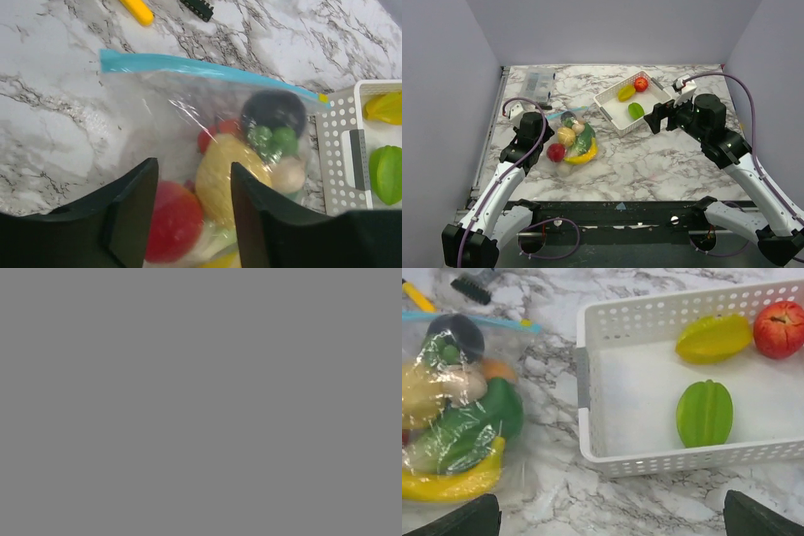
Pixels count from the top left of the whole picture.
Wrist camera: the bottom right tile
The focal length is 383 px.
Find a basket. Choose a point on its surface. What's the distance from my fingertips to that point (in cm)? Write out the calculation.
Where the fingertips would meet: at (610, 501), depth ≈ 14.9 cm
Basket: at (720, 458), depth ≈ 41.7 cm
Ahead = object depth − fingertip depth = 41.7 − 14.9 = 26.8 cm
Right of the fingertips ≈ 11.0 cm
Down from the fingertips ≈ -1.2 cm
Total distance = √(ahead² + right² + down²) = √(26.8² + 11.0² + (-1.2)²) = 29.0 cm
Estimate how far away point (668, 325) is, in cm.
50.1
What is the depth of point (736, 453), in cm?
40.4
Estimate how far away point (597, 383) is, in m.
0.514
